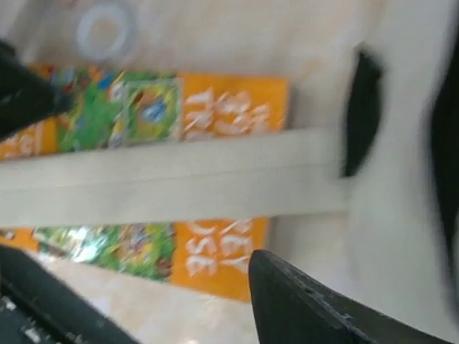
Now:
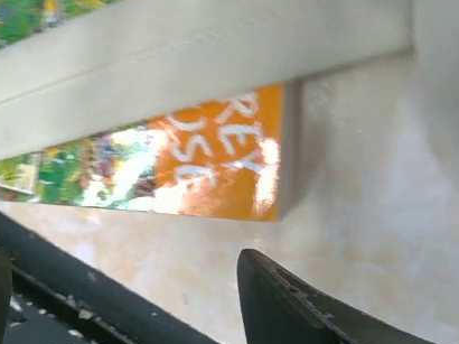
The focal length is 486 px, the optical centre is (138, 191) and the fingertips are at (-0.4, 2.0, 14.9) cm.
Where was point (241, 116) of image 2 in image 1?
[239, 232]
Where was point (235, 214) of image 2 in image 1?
[225, 294]
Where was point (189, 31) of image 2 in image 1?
[213, 173]
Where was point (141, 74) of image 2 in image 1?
[175, 192]
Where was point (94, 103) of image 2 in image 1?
[140, 203]
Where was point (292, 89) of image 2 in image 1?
[272, 222]
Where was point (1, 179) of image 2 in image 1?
[53, 240]
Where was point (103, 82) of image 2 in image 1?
[148, 191]
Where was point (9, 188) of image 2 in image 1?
[58, 247]
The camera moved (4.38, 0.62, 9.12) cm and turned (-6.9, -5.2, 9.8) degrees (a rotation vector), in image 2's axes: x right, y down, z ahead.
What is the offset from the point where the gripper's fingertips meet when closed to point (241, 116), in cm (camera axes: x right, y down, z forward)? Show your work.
In image 1: (239, 232)
Lens distortion: small
Corrected for the turn = (239, 232) rotated by (6.9, 5.2, -9.8) degrees = (286, 152)
Disparity in x = 286 - 241 = 45 px
Pixels from centre = 286 - 138 = 148 px
Depth = (focal length × move right - pixels from centre × move ahead) / disparity = (486 × 4.38 - 148 × 9.12) / 45 = (2128.68 - 1349.76) / 45 = 778.92 / 45 = 17.3 cm
Right of the camera = (x - centre x) × depth / focal length = (241 - 138) × 17.3 / 486 = 3.7 cm
Down from the camera = (y - centre y) × depth / focal length = (116 - 191) × 17.3 / 486 = -2.7 cm
From the fingertips = (right, down, depth) - fingertips = (3.7, -2.7, 17.3) - (-0.4, 2.0, 14.9) = (4.1, -4.7, 2.4) cm
Between the fingers? no
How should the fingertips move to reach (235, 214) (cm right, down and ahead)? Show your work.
In image 1: (225, 294)
Lens distortion: small
Corrected for the turn = (225, 294) rotated by (6.9, 5.2, -9.8) degrees = (281, 216)
Disparity in x = 281 - 235 = 46 px
Pixels from centre = 281 - 138 = 143 px
Depth = (focal length × move right - pixels from centre × move ahead) / disparity = (486 × 4.38 - 143 × 9.12) / 46 = (2128.68 - 1304.16) / 46 = 824.52 / 46 = 17.9 cm
Right of the camera = (x - centre x) × depth / focal length = (235 - 138) × 17.9 / 486 = 3.6 cm
Down from the camera = (y - centre y) × depth / focal length = (214 - 191) × 17.9 / 486 = 0.8 cm
From the fingertips = (right, down, depth) - fingertips = (3.6, 0.8, 17.9) - (-0.4, 2.0, 14.9) = (4.0, -1.2, 3.0) cm
Between the fingers? no
